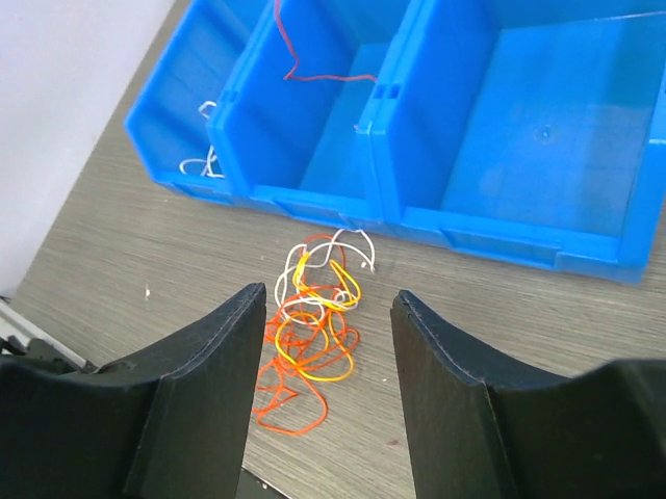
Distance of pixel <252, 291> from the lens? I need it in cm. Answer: 13.7
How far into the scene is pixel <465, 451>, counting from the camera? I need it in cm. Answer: 6.8
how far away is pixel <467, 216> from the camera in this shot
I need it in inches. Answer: 10.2
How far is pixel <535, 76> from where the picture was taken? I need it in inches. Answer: 13.1
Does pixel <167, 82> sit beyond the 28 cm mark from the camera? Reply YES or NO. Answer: YES.
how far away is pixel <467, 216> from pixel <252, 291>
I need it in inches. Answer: 6.7
